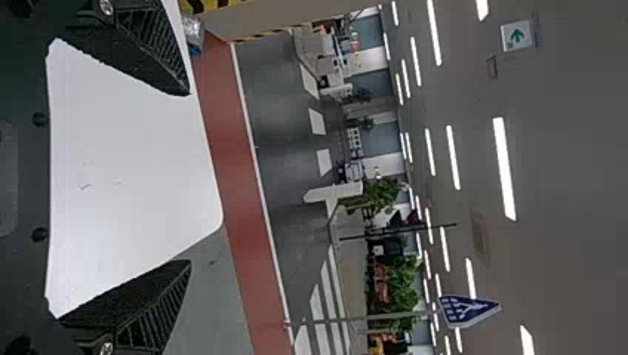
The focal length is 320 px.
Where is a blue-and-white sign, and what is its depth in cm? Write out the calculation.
Position in the image: (467, 311)
Edge pixels: (443, 312), (498, 312)
Span in pixels = 498 - 443 = 55 px
Real span ≈ 45.8 cm
Depth = focal length × real span / span in pixels = 320 × 45.8 / 55 = 266.5 cm
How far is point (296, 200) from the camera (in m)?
4.52
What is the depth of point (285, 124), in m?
4.63
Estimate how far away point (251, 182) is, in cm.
302.7
